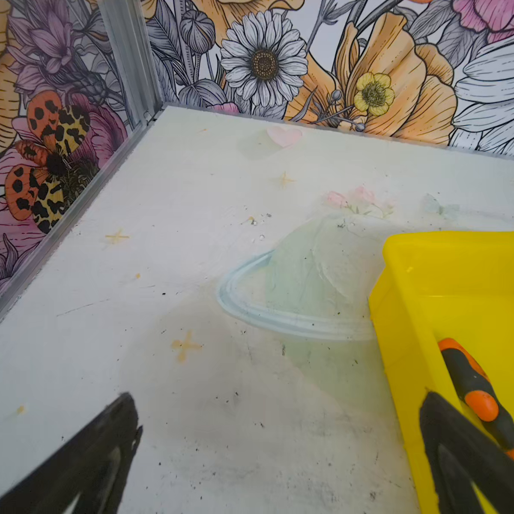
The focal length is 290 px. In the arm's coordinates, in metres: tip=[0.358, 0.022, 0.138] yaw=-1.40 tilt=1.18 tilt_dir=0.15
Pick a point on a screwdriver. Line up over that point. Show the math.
Screwdriver: pixel (471, 382)
Spot straight below the gripper: (267, 465)
Error right in the picture: about 0.144 m
Error up in the picture: about 0.042 m
Picture right, in the arm's axes = (cos(yaw), sin(yaw)) = (cos(-1.40), sin(-1.40)) = (0.170, -0.985)
Picture up, in the arm's axes = (-sin(yaw), cos(yaw)) = (0.985, 0.170)
Move = error right * picture right + error up * picture up = 0.144 * (0.170, -0.985) + 0.042 * (0.985, 0.170) = (0.066, -0.135) m
Goal = tip + move = (0.358, 0.022) + (0.066, -0.135) = (0.424, -0.113) m
Length of the move = sqrt(0.066^2 + (-0.135)^2) = 0.150 m
Lined up before moving (within 0.02 m)? 0.150 >= 0.02, so no
